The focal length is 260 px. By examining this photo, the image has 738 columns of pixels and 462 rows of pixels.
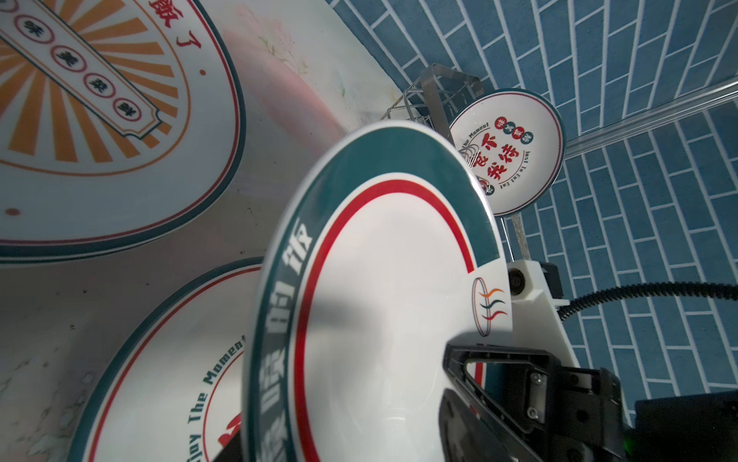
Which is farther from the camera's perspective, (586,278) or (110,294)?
(586,278)

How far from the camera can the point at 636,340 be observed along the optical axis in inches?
22.84

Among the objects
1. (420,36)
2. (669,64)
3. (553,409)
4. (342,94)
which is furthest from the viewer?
(669,64)

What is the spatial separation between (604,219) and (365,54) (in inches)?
27.11

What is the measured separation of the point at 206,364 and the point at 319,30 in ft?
1.217

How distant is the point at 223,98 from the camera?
169 millimetres

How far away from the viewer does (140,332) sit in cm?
14.6

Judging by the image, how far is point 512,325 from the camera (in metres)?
0.202

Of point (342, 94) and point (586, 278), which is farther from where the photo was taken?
point (586, 278)

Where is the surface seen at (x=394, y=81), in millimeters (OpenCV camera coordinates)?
(63, -288, 467)

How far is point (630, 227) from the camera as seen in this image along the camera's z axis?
61.6 centimetres

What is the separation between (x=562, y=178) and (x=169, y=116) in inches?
35.25

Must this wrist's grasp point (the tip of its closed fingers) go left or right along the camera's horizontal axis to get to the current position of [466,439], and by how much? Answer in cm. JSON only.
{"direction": "right", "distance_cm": 3.0}

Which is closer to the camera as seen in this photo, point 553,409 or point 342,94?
point 553,409

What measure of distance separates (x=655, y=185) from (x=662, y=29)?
0.316 m

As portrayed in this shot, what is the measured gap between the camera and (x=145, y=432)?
0.458ft

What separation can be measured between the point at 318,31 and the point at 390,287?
0.343m

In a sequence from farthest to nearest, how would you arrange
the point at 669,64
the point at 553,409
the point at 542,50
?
the point at 669,64, the point at 542,50, the point at 553,409

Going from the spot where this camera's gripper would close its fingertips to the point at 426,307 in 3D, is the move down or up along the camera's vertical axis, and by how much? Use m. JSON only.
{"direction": "up", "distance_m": 0.021}

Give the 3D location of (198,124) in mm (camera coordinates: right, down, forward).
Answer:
(-99, -73, 159)

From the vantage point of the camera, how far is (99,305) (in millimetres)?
137

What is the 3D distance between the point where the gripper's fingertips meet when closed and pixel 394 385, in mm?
41

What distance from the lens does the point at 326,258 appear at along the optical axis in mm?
95

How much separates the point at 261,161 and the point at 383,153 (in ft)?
0.512

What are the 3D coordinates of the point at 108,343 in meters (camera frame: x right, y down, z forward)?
(-0.133, 0.044, 0.136)

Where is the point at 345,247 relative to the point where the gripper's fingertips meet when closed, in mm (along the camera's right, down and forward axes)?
(-5, -53, 11)

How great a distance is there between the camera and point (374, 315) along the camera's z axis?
0.398 feet
